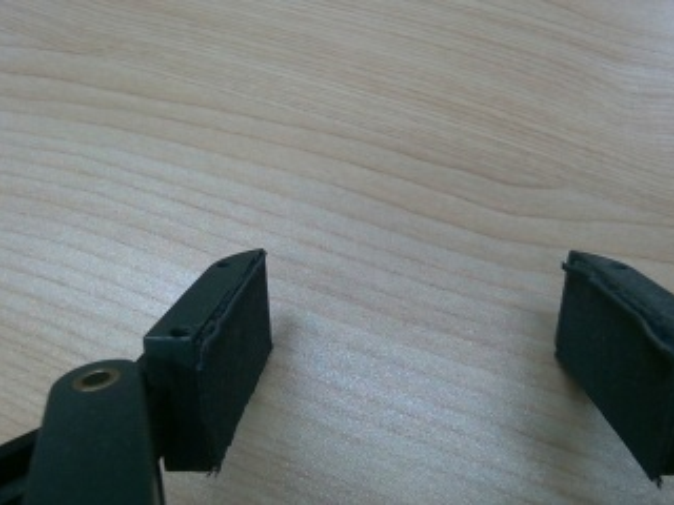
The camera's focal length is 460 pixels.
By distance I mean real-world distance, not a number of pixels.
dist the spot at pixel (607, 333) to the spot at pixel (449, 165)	6.9 cm
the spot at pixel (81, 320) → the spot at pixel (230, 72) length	9.0 cm
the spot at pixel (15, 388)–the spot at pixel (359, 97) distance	11.8 cm
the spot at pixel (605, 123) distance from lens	13.3 cm
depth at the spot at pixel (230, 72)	15.5 cm
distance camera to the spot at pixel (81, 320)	11.5 cm
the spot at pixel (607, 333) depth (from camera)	7.3 cm
